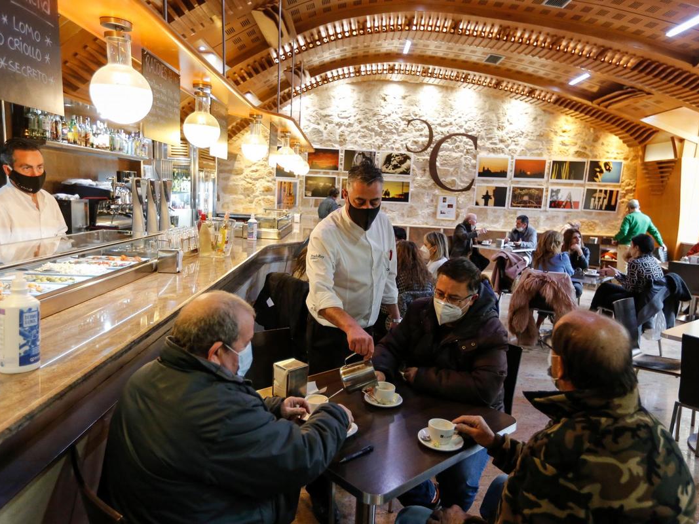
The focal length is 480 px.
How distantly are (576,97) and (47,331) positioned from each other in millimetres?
11011

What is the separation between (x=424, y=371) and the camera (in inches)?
88.1

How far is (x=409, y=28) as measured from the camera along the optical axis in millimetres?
7399

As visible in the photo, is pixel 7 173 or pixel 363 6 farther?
pixel 363 6

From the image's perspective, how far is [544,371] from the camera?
5277mm

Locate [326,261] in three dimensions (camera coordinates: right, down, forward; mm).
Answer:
(-135, -6, 2826)

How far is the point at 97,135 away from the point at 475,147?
8.62 m

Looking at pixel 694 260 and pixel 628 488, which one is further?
pixel 694 260

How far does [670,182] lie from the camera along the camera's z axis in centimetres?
1059

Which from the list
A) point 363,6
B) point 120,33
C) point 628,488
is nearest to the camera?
point 628,488

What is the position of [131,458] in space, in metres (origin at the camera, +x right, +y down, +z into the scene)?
(-0.62, 0.55, 1.36)

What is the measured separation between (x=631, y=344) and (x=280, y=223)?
559 centimetres

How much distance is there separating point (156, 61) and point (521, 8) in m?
5.49

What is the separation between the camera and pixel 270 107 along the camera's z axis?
33.6ft

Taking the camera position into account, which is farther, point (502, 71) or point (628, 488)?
point (502, 71)

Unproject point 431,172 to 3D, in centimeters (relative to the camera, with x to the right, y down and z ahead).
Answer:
(201, -220, 1174)

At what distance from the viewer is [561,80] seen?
395 inches

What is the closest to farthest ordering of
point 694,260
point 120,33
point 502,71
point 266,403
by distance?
point 266,403 < point 120,33 < point 694,260 < point 502,71

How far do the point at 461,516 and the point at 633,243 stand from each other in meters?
4.82

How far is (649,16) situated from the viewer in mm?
6149

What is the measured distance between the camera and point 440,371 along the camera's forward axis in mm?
2246

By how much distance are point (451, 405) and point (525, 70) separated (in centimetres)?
964

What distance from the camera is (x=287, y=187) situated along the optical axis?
11333 millimetres
